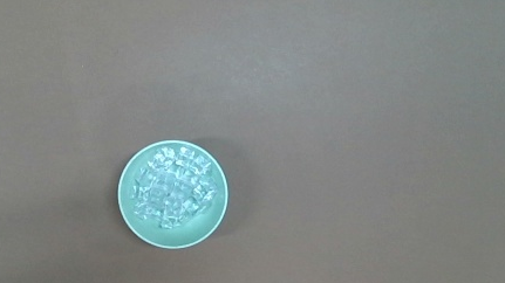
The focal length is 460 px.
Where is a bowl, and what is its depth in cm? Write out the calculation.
Pixel: (189, 234)
Opposite edges: (118, 194), (227, 194)
Size in pixels = 227 - 118 = 109 px
True size: about 13.5 cm
Depth = focal length * true size / size in pixels = 460 * 13.5 / 109 = 57.0 cm
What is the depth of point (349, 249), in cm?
62.3
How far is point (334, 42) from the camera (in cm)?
57.9
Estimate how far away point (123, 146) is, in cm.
59.8
